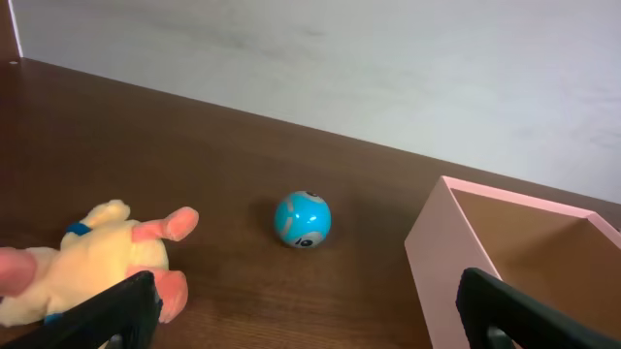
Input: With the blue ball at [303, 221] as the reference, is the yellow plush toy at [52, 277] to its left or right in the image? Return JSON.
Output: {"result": "left"}
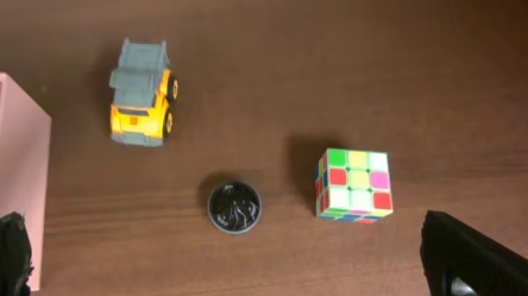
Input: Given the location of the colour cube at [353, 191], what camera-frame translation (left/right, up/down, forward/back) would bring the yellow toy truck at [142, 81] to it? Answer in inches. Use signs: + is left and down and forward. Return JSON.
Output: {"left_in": -7.8, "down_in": 4.0, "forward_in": -1.5}
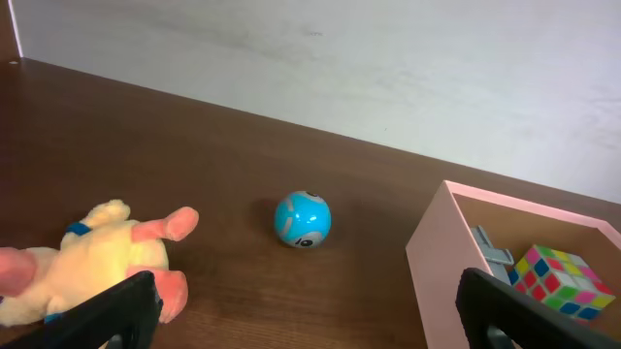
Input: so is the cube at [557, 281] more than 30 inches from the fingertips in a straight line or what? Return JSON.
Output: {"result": false}
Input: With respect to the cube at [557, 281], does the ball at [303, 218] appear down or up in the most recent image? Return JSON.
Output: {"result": "up"}
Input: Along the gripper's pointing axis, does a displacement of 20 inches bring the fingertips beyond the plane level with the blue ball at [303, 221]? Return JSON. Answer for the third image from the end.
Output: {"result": true}
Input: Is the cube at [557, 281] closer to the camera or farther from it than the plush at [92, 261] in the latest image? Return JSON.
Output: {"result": "farther"}
